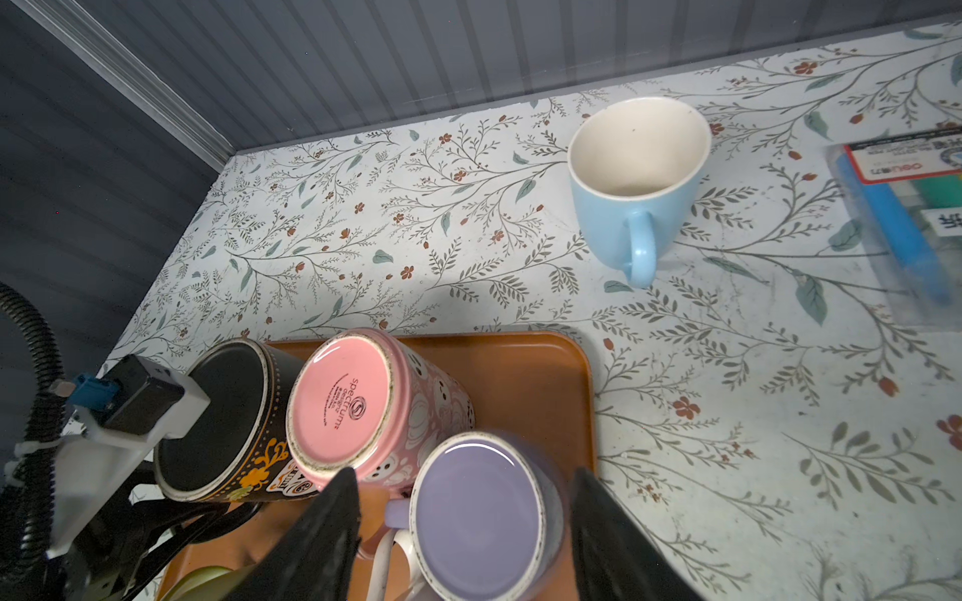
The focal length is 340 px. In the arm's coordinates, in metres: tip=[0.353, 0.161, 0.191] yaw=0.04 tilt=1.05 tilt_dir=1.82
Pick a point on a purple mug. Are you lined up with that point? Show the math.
Purple mug: at (479, 522)
Spot straight below the gripper: (524, 496)
Gap right in the picture ≈ -0.024 m
Gap up in the picture ≈ -0.011 m
Picture right, in the arm's axes = (cos(yaw), sin(yaw)) = (cos(0.04), sin(0.04)) = (0.999, 0.040)
Picture up, in the arm's axes = (-sin(yaw), cos(yaw)) = (-0.040, 0.999)
Move = gap right · picture right + gap up · picture up = -0.024 · (0.999, 0.040) + (-0.011) · (-0.040, 0.999) = (-0.024, -0.012) m
New position = tip + move = (0.353, 0.161) + (-0.024, -0.012) = (0.329, 0.149) m
Length of the move = √((-0.024)² + (-0.012)²) = 0.027 m
Lined up (within 0.02 m)? 0.027 ≥ 0.02, so no
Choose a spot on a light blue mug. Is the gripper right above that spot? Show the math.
Light blue mug: at (639, 148)
Spot straight below the gripper: (524, 496)
Gap right in the picture ≈ 0.109 m
Gap up in the picture ≈ 0.212 m
Picture right, in the arm's axes = (cos(yaw), sin(yaw)) = (cos(0.04), sin(0.04)) = (0.999, 0.040)
Picture up, in the arm's axes = (-sin(yaw), cos(yaw)) = (-0.040, 0.999)
Move = gap right · picture right + gap up · picture up = 0.109 · (0.999, 0.040) + 0.212 · (-0.040, 0.999) = (0.100, 0.216) m
New position = tip + move = (0.353, 0.161) + (0.100, 0.216) = (0.453, 0.377) m
Length of the move = √(0.100² + 0.216²) = 0.238 m
Lined up (within 0.02 m)? 0.238 ≥ 0.02, so no
